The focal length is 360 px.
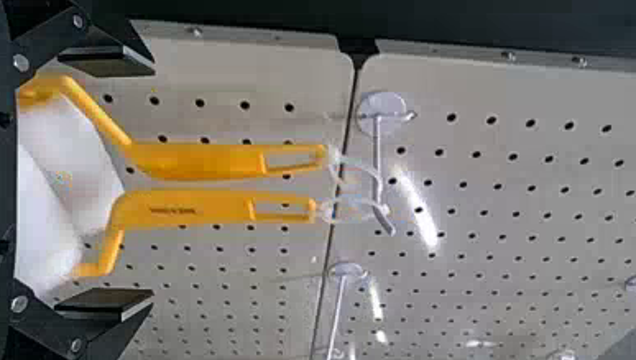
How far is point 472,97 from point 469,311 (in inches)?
11.05

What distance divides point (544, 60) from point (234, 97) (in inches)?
8.08

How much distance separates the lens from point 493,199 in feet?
0.974

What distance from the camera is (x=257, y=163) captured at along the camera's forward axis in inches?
6.95

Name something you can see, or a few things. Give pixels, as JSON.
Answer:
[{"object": "white sleeves", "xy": [73, 166]}]

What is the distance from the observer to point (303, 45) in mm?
218

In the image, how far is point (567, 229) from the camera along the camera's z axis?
32.4cm

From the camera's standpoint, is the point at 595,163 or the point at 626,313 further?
the point at 626,313

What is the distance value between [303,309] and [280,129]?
229 mm

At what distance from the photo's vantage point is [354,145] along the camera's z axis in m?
0.255

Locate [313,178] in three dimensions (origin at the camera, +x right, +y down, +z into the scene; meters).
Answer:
(-0.004, -0.001, 0.278)

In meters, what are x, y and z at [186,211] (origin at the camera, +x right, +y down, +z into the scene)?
(-0.062, 0.015, 0.167)

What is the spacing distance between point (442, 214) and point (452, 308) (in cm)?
16.0

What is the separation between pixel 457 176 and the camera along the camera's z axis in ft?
0.919

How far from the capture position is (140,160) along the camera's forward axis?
0.556 ft

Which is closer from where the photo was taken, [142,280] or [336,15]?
[336,15]

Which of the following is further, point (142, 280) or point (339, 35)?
point (142, 280)

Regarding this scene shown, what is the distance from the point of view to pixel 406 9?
0.234 metres
